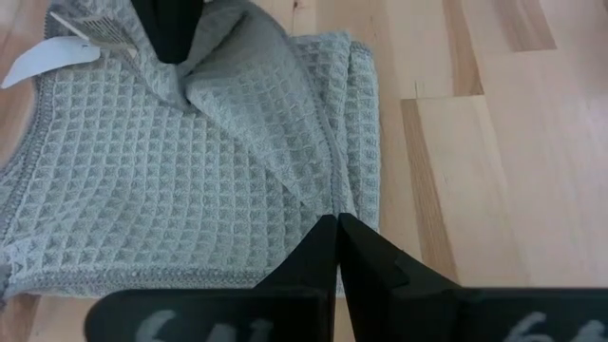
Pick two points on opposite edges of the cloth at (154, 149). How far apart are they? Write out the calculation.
Real span: about 17.3 cm
Edges: (19, 149), (378, 149)
Span in the image = 378 - 19 = 359 px
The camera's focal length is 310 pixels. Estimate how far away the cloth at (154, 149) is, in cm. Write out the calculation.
Depth = focal length * real span / span in the image = 310 * 17.3 / 359 = 14.9 cm
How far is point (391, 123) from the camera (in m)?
0.16
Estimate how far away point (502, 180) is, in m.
0.14
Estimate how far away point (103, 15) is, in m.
0.15
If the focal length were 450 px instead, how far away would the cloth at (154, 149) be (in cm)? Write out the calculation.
Depth = focal length * real span / span in the image = 450 * 17.3 / 359 = 21.7 cm
